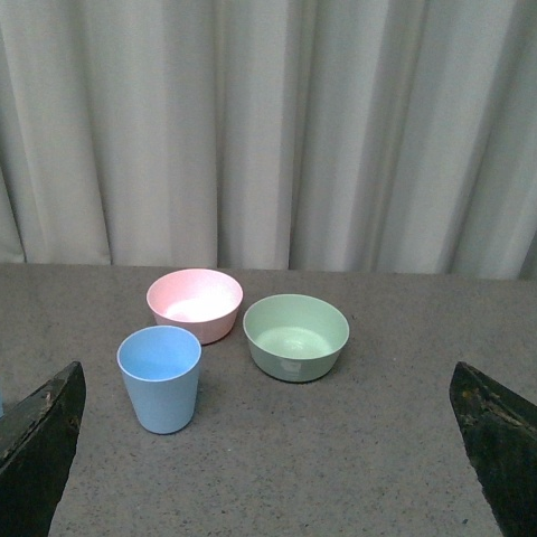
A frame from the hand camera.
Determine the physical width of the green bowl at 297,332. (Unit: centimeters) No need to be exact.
It measures about 11 cm.
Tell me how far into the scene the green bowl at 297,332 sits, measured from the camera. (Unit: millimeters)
The depth is 552 mm.
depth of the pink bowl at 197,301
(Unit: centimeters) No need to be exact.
I'd estimate 61 cm.
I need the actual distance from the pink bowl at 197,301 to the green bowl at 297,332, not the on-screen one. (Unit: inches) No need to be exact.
It comes to 6 in.
